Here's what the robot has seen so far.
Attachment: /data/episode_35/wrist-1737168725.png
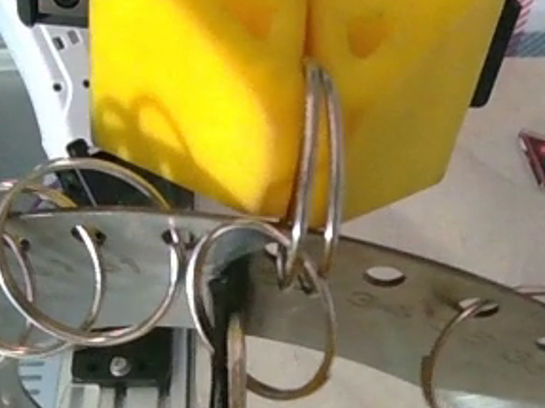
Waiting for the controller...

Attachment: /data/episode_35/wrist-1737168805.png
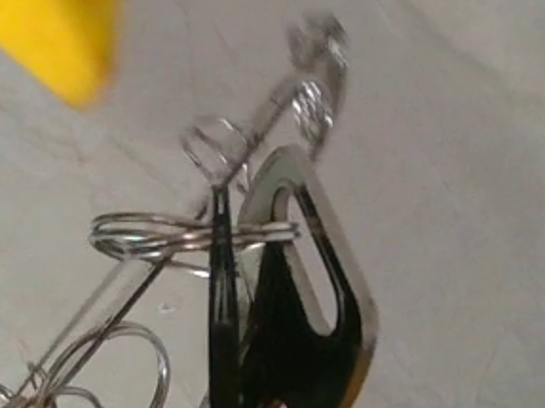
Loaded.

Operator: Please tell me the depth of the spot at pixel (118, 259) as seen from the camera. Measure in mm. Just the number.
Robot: 356
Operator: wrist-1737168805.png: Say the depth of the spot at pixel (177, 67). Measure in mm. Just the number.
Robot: 407
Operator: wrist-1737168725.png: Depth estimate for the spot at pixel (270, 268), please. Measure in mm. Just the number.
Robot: 87
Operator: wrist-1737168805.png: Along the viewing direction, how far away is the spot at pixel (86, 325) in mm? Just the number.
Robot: 363
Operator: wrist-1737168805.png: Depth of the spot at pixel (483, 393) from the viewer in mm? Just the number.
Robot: 394
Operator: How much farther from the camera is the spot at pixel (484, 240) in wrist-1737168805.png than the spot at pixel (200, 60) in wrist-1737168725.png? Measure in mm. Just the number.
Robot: 339
